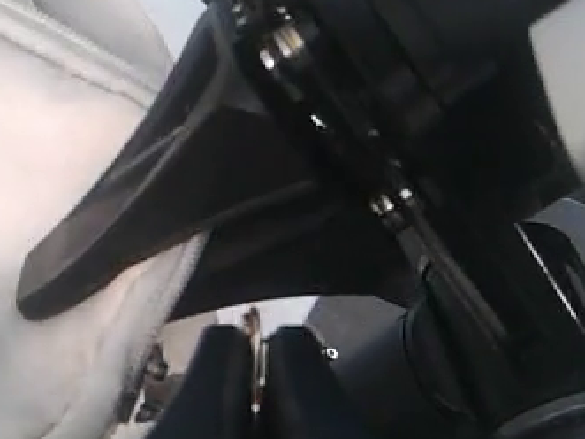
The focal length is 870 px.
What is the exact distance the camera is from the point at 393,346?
41.9 centimetres

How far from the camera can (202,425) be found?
0.292 ft

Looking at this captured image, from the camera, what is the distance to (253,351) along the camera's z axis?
0.352ft

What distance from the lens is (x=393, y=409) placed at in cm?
40.4

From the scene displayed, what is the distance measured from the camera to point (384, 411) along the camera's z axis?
0.408 m

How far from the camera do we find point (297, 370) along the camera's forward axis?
101 millimetres

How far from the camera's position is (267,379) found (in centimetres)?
10.1

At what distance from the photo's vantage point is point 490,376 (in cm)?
36.1

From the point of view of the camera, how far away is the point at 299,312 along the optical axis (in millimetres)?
525
